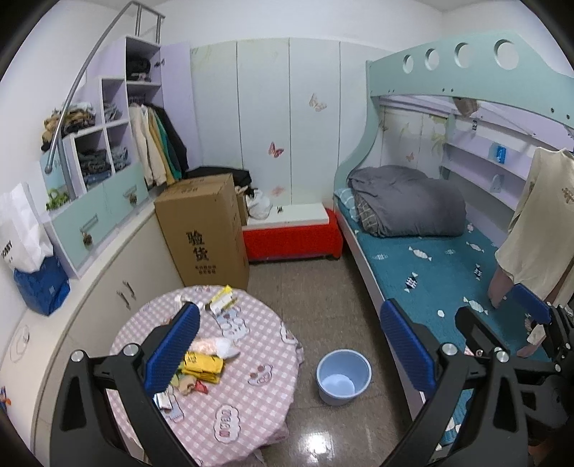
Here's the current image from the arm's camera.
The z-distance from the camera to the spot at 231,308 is 623 mm.
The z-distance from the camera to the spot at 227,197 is 1254 mm.
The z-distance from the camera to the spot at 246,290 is 1635 mm.
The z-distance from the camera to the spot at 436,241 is 1302 mm.
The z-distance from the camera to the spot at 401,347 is 85 mm.
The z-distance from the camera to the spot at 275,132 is 1611 mm.
